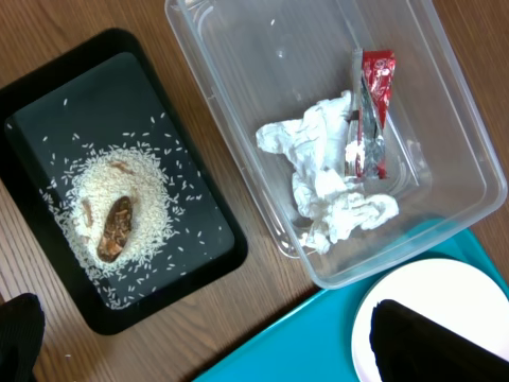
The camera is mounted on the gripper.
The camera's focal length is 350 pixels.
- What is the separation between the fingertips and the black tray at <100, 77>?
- Distance from the fingertips to the black tray at <100, 77>: 13.2 inches.
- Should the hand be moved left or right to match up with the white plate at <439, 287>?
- The lateral correction needed for the white plate at <439, 287> is to the right.
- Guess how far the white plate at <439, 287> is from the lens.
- The distance between the camera and the white plate at <439, 287> comes out to 15.5 inches.
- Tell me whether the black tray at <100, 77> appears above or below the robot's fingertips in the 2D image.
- The black tray at <100, 77> appears above the robot's fingertips in the 2D image.
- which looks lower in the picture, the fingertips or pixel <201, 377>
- Pixel <201, 377> is lower in the picture.
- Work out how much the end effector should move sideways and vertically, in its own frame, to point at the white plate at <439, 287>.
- To center the white plate at <439, 287> on the tool axis, the gripper moves 10.5 inches right and 7.8 inches down.
